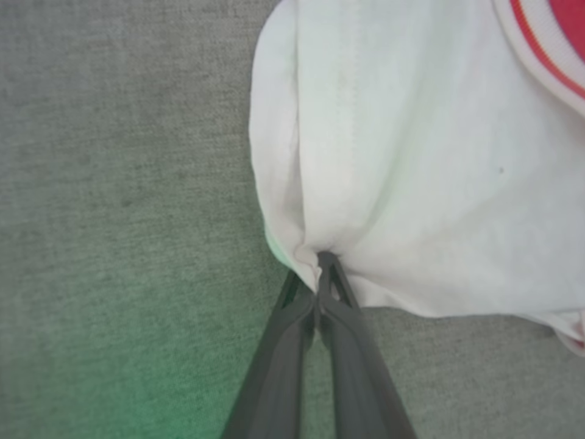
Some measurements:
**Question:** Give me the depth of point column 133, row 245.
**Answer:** 3.4 inches

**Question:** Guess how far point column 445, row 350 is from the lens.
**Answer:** 3.5 inches

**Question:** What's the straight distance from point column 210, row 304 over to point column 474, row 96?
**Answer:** 4.1 inches

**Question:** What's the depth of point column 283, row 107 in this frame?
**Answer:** 3.4 inches

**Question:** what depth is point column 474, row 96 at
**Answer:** 3.5 inches

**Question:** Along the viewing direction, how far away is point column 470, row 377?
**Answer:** 3.6 inches

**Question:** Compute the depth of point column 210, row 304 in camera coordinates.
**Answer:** 3.4 inches

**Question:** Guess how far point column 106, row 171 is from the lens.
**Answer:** 3.4 inches

